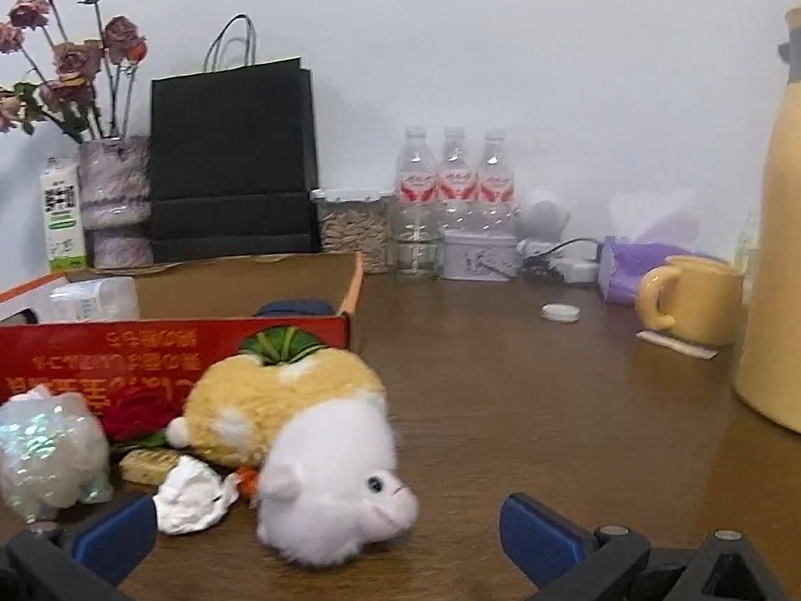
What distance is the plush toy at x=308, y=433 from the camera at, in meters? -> 0.220 m
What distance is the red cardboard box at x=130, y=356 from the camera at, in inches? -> 12.3 in
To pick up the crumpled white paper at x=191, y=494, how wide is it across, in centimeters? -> 3.2 cm
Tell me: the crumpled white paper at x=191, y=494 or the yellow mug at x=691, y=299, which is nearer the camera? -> the crumpled white paper
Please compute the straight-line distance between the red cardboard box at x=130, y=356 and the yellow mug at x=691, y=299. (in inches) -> 20.2 in
